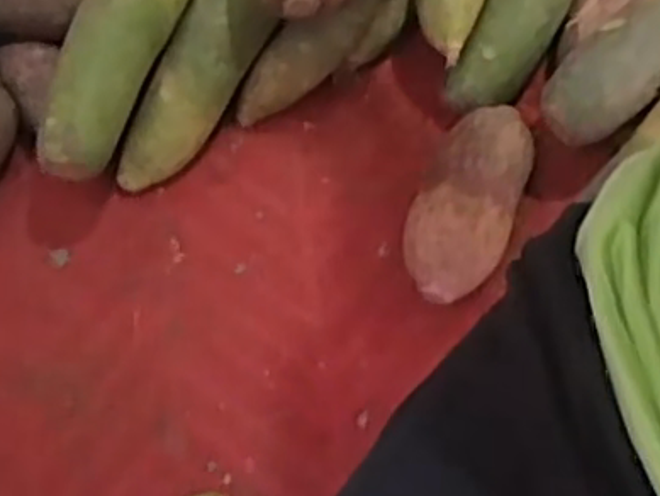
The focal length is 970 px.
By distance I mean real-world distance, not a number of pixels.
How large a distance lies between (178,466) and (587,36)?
0.402 m

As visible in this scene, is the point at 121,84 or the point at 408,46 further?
the point at 408,46

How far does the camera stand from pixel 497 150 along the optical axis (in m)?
0.651

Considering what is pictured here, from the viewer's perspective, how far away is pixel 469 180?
0.644 meters

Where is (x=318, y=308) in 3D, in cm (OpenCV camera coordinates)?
(-0.9, 4.2, 68.3)

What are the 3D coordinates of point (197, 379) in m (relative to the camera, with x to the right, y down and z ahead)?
(-0.090, 0.089, 0.660)

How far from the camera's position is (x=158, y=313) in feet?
2.198

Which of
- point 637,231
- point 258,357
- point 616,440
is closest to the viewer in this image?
point 616,440

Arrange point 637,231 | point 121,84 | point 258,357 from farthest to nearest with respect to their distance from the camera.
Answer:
point 258,357
point 121,84
point 637,231

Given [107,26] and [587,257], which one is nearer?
[587,257]

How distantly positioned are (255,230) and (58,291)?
14.5 cm

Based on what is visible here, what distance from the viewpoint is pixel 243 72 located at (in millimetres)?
656

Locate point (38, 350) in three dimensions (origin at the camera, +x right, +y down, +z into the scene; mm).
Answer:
(-200, 70, 657)

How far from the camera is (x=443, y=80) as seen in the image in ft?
2.301

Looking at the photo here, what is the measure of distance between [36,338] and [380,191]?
0.866ft

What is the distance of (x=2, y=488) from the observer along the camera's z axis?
63.0cm

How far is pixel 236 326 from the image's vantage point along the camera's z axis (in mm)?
676

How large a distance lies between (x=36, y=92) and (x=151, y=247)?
0.138 metres

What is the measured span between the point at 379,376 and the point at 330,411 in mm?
41

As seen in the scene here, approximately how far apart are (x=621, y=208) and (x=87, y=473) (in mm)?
415

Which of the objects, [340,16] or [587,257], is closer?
[587,257]

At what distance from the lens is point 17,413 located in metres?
0.644

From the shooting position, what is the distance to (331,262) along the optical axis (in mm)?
691
